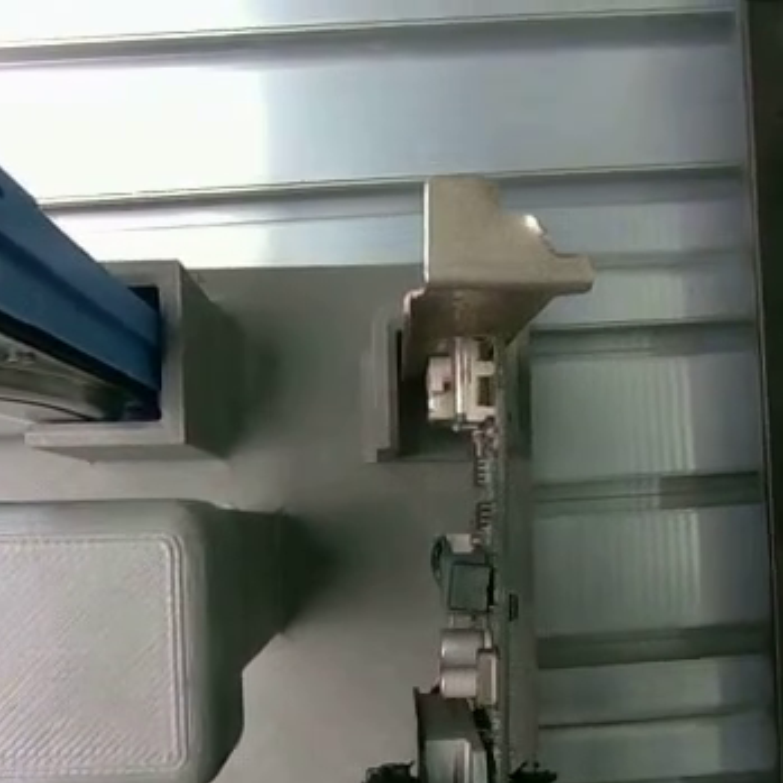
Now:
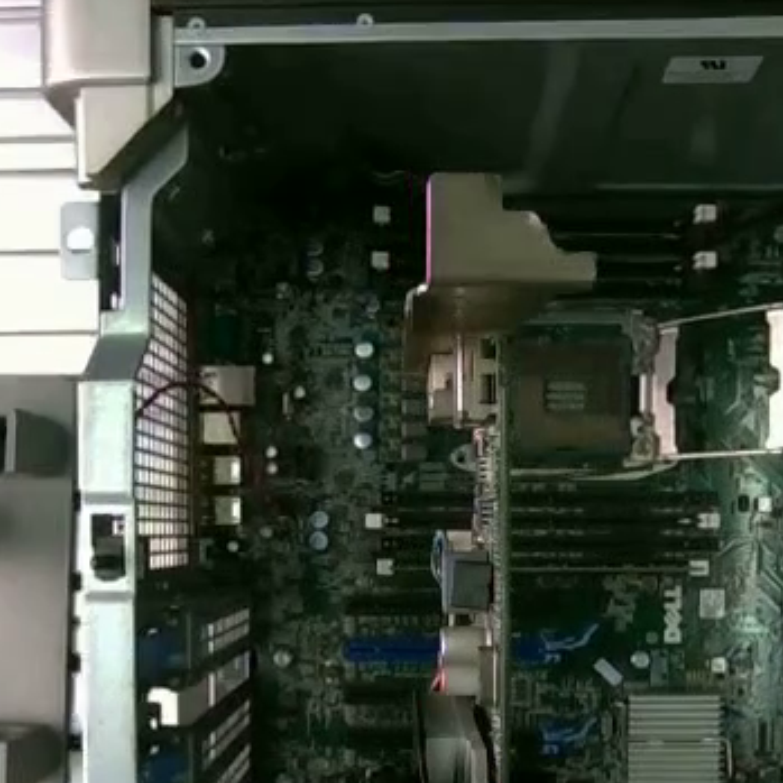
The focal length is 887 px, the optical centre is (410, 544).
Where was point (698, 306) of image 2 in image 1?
out of view
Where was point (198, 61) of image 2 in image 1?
out of view
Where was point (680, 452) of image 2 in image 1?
out of view
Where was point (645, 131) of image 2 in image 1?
out of view
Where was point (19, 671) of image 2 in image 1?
out of view
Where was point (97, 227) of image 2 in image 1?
out of view
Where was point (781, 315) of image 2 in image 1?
out of view
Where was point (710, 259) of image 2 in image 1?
out of view
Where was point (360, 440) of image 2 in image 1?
out of view
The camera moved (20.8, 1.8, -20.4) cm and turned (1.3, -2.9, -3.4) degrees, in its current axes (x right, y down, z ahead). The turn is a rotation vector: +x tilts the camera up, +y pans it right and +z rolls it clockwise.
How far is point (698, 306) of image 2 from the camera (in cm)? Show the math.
In image 1: out of view, so can't triangulate
Depth by eye ~ 40.0 cm
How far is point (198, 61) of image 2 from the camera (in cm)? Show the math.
In image 1: out of view, so can't triangulate
Depth by eye ~ 26.2 cm
